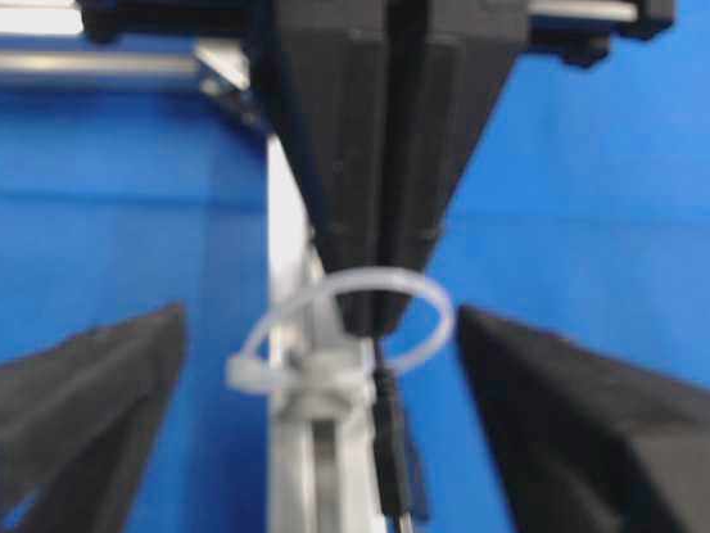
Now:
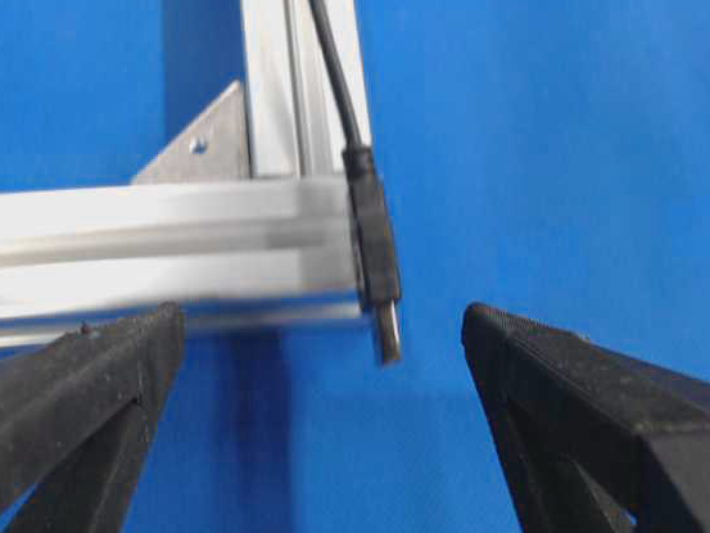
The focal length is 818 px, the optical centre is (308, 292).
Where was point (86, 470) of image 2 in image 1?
on the gripper
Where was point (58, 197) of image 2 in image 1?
out of view
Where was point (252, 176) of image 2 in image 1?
out of view
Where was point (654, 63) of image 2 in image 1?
out of view
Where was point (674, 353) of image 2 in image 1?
out of view
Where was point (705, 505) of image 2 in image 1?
on the gripper
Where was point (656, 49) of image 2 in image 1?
out of view
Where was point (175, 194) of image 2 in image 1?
out of view
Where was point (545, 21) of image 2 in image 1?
out of view
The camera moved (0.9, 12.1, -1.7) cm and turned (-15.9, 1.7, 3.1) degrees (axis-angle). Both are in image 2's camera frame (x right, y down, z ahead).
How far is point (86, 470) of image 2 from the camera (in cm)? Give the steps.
Same point in image 1: it moves with the camera, so can't triangulate
Depth ≈ 12.3 cm
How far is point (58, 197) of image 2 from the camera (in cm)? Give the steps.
Same point in image 1: out of view, so can't triangulate
Depth ≈ 18.9 cm
